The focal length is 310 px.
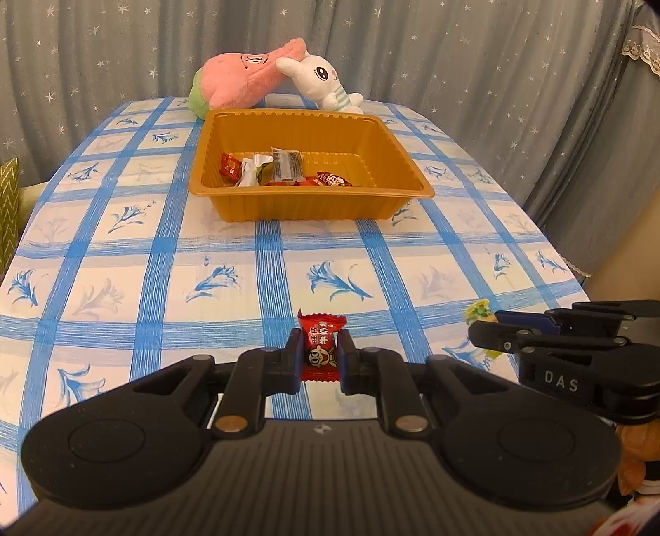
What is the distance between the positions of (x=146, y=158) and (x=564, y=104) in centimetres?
133.2

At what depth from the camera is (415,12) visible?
615mm

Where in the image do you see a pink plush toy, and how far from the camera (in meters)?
[243,74], 0.470 meters

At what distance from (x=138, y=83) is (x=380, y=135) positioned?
2.126 ft

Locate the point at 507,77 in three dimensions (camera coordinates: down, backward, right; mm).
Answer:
(-655, -806, 664)

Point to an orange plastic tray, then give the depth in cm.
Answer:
(313,206), 33.6 cm

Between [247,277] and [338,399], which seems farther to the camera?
[247,277]

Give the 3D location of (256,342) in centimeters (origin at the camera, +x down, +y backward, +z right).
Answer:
(6.7, -24.4, -5.4)

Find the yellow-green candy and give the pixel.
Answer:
(478, 309)

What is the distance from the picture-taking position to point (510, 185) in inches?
42.81

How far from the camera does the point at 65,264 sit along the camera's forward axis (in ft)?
0.829

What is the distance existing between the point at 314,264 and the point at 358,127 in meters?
0.263

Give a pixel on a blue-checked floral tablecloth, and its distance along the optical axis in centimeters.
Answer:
(206, 289), 27.2 centimeters

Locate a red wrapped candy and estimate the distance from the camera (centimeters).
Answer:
[321, 348], 14.3 centimeters

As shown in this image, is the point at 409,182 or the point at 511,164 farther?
the point at 511,164

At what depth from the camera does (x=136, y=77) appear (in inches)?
23.00

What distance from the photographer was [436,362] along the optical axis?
0.091 meters

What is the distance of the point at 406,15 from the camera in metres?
0.625

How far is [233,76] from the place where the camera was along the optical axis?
458mm

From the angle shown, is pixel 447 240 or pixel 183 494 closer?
pixel 183 494

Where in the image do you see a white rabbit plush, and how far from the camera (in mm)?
(321, 83), 484 mm

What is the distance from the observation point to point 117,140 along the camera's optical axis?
0.441 meters

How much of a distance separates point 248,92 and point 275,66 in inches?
2.76
